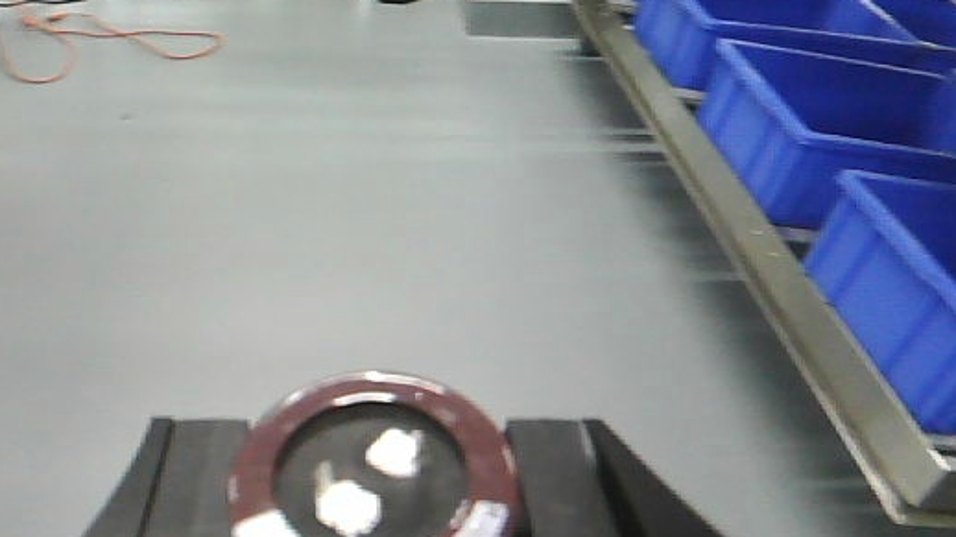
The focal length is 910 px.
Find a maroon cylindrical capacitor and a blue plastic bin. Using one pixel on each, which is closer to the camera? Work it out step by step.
Maroon cylindrical capacitor: at (373, 519), depth ≈ 10.2 cm
Blue plastic bin: at (783, 130), depth ≈ 143.2 cm
Depths: 10.2 < 143.2
Closer: maroon cylindrical capacitor
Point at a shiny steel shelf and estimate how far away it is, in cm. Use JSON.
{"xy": [849, 388], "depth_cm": 124.8}
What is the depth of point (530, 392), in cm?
160.9
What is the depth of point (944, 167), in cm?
139.2
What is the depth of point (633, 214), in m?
2.042
